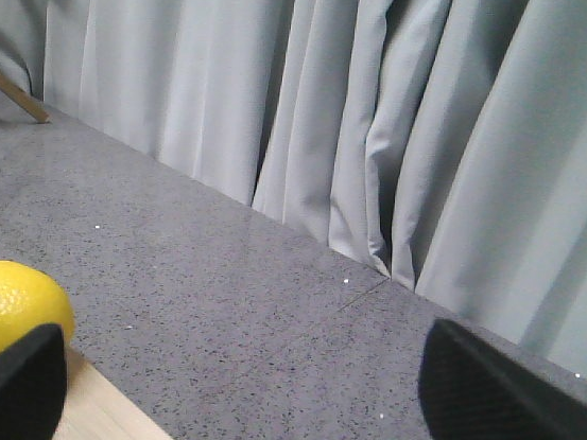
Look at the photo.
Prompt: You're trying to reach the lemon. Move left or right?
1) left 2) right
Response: 1

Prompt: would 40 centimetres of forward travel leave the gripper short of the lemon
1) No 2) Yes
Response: 1

